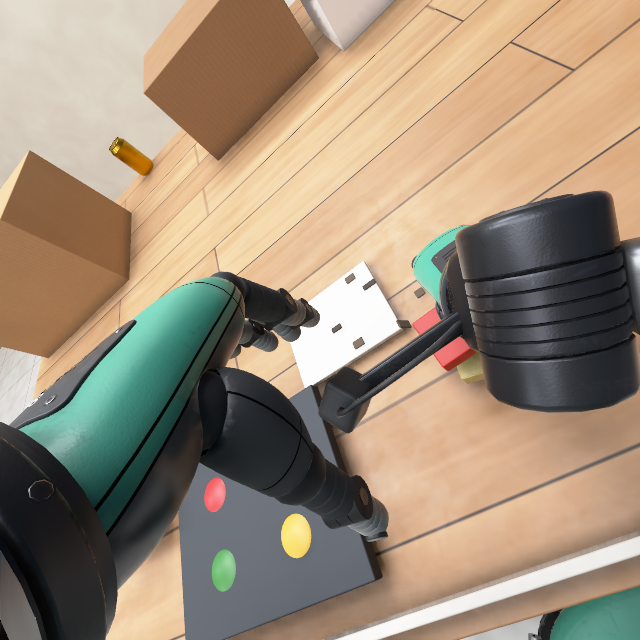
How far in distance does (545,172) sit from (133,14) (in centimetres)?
366.2

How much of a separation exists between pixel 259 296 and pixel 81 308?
3.624 feet

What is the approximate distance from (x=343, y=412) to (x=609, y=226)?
0.405ft

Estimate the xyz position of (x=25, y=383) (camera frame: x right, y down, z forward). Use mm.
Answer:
(-3148, 679, 3701)

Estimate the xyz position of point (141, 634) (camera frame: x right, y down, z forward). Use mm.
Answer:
(-259, 456, 502)

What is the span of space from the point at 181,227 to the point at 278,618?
2.827ft

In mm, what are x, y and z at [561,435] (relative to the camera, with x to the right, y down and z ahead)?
(219, 105, 314)

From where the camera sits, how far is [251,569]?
411 mm

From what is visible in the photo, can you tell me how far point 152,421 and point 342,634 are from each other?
1.306 feet

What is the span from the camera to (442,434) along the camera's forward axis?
1.219 feet

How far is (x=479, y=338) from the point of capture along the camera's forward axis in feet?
0.446

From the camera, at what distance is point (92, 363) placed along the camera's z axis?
0.086 m

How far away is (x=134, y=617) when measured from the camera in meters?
0.521

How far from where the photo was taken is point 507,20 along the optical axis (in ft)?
1.765

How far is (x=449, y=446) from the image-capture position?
363 mm

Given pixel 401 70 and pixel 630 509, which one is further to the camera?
pixel 401 70

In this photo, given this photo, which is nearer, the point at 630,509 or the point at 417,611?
the point at 630,509

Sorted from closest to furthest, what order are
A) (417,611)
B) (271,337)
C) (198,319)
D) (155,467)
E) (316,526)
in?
(155,467), (198,319), (271,337), (417,611), (316,526)

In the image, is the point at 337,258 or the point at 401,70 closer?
the point at 337,258

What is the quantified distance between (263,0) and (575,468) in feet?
3.191

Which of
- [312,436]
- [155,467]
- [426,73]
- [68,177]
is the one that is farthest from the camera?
[68,177]

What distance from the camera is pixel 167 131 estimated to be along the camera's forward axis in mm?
3417

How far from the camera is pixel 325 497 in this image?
12.4cm
